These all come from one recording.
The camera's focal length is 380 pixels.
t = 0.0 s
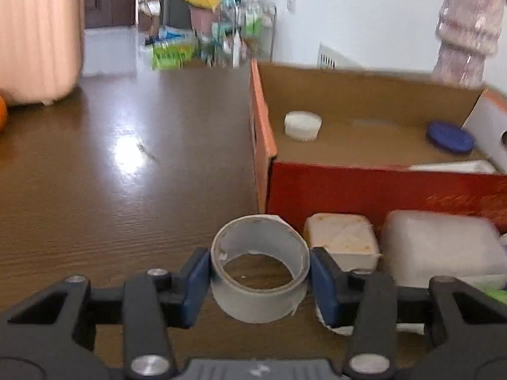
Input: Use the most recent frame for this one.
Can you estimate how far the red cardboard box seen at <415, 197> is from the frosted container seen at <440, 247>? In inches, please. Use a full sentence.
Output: The distance from the frosted container seen at <440, 247> to the red cardboard box seen at <415, 197> is 1.8 inches.
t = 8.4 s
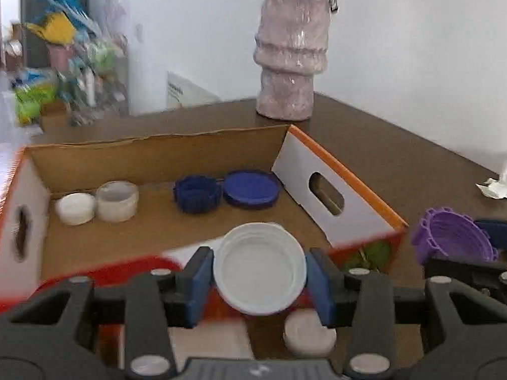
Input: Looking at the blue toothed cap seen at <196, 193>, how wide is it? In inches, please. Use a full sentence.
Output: The true width of the blue toothed cap seen at <196, 193> is 2.1 inches.
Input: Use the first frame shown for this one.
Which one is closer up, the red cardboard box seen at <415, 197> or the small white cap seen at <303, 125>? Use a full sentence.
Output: Between the red cardboard box seen at <415, 197> and the small white cap seen at <303, 125>, the one more in the foreground is the red cardboard box.
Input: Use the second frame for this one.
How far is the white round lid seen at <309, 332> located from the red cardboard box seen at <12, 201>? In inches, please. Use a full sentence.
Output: From the white round lid seen at <309, 332> to the red cardboard box seen at <12, 201> it is 10.9 inches.
